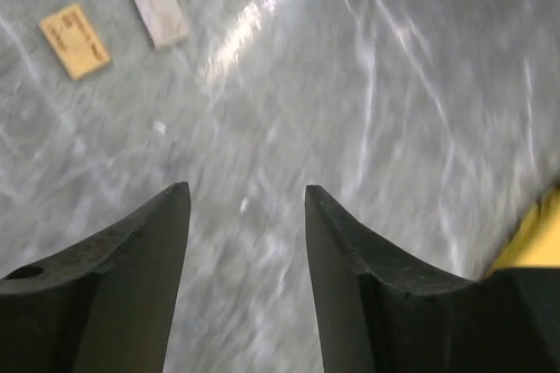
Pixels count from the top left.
The true width of the tan-yellow squarish eraser block at column 71, row 37 is two centimetres.
Relative to the camera, the tan-yellow squarish eraser block at column 71, row 37 sits at a depth of twenty-two centimetres.
The true length of the tan-yellow squarish eraser block at column 71, row 37, not its pixel size, is three centimetres.
